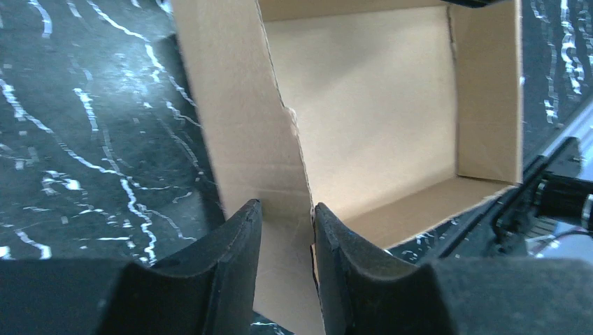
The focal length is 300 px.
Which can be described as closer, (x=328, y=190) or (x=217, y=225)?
(x=217, y=225)

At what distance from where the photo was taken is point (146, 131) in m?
0.203

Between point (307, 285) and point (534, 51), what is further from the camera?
point (534, 51)

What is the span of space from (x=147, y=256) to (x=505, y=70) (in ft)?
1.110

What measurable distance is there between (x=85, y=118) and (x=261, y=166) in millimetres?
125

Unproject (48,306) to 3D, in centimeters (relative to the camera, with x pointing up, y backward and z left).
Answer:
(-1.4, -3.0, 2.5)

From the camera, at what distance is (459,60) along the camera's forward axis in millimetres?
305

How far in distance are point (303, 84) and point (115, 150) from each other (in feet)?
0.475

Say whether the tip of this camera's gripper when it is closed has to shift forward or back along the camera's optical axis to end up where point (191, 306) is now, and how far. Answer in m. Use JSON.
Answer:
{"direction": "back", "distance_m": 0.096}

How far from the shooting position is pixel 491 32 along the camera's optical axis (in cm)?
27.1

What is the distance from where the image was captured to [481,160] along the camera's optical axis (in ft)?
1.011

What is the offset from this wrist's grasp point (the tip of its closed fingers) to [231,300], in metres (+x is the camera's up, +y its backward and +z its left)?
(-0.019, 0.064, 0.015)

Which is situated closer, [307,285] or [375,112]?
[307,285]

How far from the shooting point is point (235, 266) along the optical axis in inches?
3.56

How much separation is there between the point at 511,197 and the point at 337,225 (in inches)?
16.45

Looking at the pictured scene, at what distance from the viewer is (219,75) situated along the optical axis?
6.11 inches

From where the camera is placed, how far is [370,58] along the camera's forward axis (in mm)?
267

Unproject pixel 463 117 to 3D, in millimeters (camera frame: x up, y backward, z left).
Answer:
(56, -317, -182)

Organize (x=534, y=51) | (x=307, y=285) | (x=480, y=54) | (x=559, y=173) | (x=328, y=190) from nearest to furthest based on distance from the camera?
1. (x=307, y=285)
2. (x=328, y=190)
3. (x=480, y=54)
4. (x=534, y=51)
5. (x=559, y=173)

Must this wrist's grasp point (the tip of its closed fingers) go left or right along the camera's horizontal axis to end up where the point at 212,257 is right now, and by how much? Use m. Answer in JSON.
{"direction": "left", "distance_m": 0.018}

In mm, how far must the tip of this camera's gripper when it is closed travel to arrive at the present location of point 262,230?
18

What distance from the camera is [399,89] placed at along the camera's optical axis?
0.286 m

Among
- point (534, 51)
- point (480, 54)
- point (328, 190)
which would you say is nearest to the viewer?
point (328, 190)

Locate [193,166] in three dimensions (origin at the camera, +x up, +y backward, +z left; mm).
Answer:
(3, -221, 71)

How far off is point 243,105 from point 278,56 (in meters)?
0.101

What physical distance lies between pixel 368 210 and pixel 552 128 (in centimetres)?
34.2

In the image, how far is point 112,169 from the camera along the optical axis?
0.199 metres
